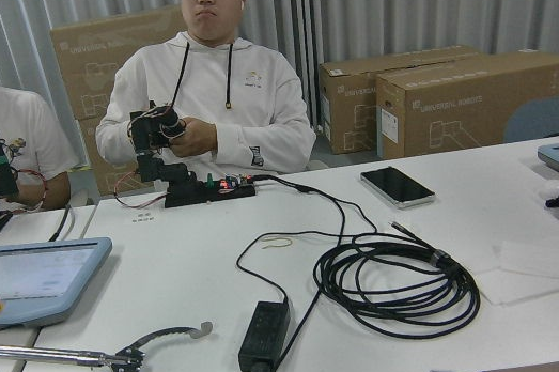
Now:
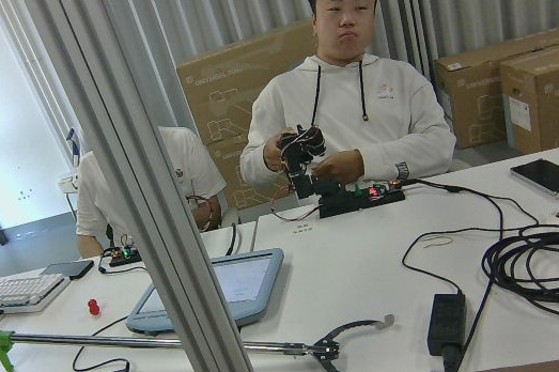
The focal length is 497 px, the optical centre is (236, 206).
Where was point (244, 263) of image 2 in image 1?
[63, 252]
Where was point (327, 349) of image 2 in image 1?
[129, 360]
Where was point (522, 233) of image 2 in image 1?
[355, 240]
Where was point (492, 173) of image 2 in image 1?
[343, 176]
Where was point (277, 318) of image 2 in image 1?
[86, 318]
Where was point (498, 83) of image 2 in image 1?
[373, 94]
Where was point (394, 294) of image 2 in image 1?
[220, 298]
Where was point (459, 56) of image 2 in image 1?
[341, 63]
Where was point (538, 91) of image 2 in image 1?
[406, 106]
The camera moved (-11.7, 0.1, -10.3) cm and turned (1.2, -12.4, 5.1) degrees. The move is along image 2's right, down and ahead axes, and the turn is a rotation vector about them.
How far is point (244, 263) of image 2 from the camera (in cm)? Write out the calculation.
Match in image 1: (63, 252)
Lens distortion: small
Without the rotation = (63, 252) rotated by (-1.2, 12.4, -5.1) degrees = (181, 270)
Disparity in x = 181 - 244 = -63 px
Pixels from centre = 181 - 236 = -55 px
Depth = (focal length * move right - pixels from centre * move ahead) / disparity = (497 * (-11.7) - (-55) * (-10.3)) / (-63) = (-5814.9 - 566.5) / (-63) = -6381.4 / (-63) = 101.3 cm
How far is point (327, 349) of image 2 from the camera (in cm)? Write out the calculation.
Match in image 1: (129, 360)
Lens distortion: small
Without the rotation = (129, 360) rotated by (-1.2, 12.4, -5.1) degrees = (252, 372)
Disparity in x = 252 - 327 = -75 px
Pixels from centre = 252 - 236 = 16 px
Depth = (focal length * move right - pixels from centre * move ahead) / disparity = (497 * (-11.7) - 16 * (-10.3)) / (-75) = (-5814.9 - (-164.8)) / (-75) = -5650.1 / (-75) = 75.3 cm
